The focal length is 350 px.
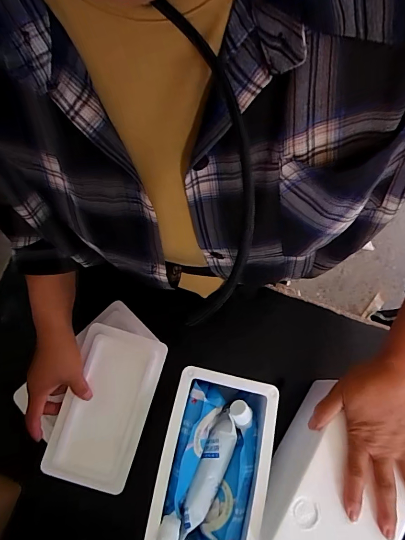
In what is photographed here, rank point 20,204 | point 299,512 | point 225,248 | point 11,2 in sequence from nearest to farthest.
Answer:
point 11,2
point 225,248
point 20,204
point 299,512

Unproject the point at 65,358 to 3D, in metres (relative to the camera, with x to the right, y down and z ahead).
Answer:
(-0.183, 0.118, 0.467)

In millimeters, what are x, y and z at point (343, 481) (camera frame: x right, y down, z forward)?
(161, 241, 398)

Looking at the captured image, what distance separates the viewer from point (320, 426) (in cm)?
41.9

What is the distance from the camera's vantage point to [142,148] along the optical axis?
235 millimetres

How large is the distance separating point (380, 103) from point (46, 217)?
1.019 ft

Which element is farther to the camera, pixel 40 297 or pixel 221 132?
pixel 40 297

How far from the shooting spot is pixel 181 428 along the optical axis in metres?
0.43

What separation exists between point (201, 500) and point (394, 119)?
1.436ft

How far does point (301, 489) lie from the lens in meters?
0.40

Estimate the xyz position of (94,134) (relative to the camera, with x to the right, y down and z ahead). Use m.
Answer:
(-0.066, -0.084, 0.215)

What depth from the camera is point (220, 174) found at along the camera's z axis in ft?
0.80

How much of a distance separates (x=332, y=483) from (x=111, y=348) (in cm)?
33.7

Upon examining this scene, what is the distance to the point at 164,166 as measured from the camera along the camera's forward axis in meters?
0.24

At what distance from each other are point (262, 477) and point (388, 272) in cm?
126.3

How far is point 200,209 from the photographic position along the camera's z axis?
0.27m

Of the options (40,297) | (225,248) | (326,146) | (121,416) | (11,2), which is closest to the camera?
(11,2)

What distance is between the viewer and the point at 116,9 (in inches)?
6.89

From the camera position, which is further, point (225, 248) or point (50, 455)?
point (50, 455)

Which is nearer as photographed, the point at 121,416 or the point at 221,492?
the point at 221,492

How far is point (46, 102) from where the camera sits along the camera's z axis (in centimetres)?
21.6

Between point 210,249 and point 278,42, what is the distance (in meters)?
0.17

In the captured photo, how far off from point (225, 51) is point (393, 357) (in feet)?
1.13
